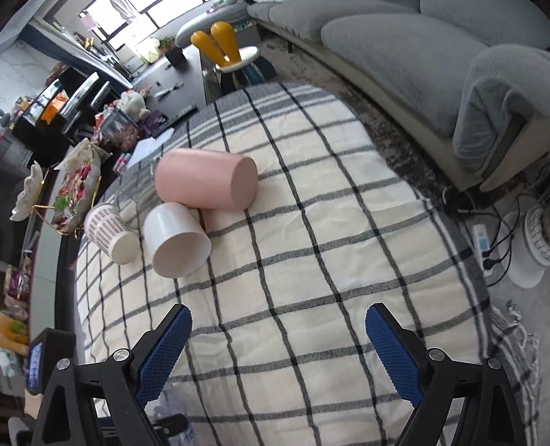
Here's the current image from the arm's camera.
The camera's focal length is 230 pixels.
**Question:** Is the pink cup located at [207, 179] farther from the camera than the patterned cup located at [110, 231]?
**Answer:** No.

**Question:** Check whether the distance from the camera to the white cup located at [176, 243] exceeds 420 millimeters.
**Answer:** No.

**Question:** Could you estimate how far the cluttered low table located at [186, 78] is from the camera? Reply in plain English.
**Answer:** The range from the camera to the cluttered low table located at [186, 78] is 787 millimeters.

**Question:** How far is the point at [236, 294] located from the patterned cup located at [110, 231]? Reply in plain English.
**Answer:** As the crow flies, the point at [236, 294] to the patterned cup located at [110, 231] is 209 millimeters.

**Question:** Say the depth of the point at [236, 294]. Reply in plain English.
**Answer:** Looking through the camera, the point at [236, 294] is about 230 millimeters away.

